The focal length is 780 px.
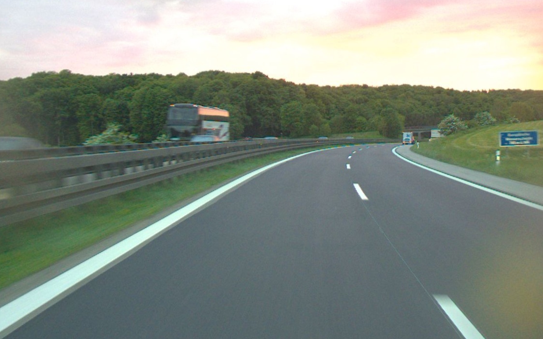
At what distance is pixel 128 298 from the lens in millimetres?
7342

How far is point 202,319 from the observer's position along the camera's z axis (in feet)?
21.7

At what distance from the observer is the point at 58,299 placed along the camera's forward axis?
7.33m

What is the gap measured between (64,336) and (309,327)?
1.86 meters

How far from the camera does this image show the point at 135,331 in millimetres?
6128

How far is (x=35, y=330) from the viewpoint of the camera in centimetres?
620

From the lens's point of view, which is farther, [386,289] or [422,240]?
[422,240]

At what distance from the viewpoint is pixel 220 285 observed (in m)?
8.02

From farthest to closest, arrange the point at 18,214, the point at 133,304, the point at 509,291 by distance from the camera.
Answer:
the point at 18,214
the point at 509,291
the point at 133,304

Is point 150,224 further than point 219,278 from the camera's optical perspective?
Yes

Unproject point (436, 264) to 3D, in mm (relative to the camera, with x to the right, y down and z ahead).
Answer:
(1969, 1079, 9269)

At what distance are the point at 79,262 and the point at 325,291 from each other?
10.8 ft

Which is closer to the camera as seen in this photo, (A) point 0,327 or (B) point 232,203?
(A) point 0,327

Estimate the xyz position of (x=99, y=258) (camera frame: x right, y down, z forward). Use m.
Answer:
(-2.09, 1.03, 9.80)

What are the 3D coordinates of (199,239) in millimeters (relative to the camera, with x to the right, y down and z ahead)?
(-1038, 968, 11560)

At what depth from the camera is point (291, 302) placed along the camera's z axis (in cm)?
721

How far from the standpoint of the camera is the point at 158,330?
6180mm

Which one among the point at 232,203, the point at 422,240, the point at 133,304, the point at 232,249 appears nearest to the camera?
the point at 133,304

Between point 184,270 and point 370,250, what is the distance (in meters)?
2.72

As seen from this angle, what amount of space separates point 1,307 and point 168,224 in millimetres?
6459

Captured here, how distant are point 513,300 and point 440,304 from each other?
0.74 metres

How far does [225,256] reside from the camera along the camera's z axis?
9.99 metres

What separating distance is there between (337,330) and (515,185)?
1952 cm
